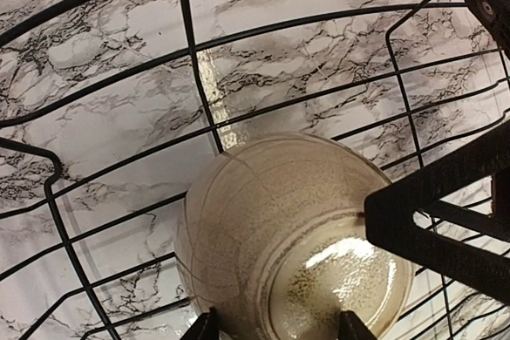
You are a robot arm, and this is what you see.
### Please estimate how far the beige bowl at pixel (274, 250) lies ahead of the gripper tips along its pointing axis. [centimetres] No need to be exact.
1 centimetre

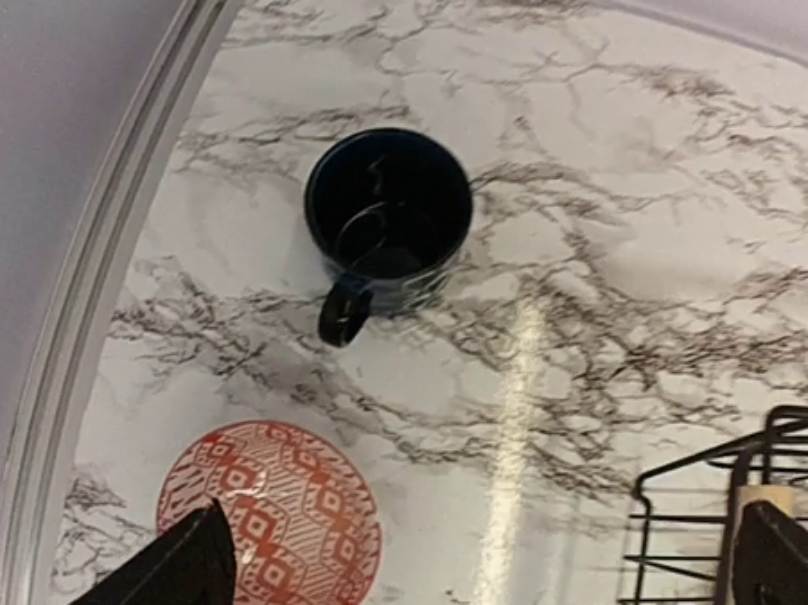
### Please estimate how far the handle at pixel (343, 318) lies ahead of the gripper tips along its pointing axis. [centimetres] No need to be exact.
19 centimetres

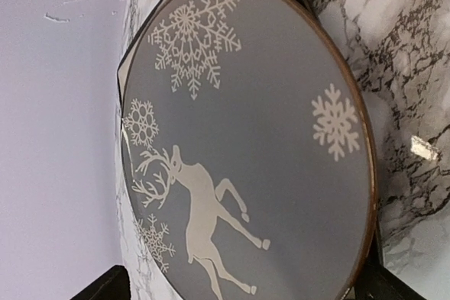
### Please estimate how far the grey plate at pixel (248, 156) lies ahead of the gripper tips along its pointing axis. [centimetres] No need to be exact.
5 centimetres

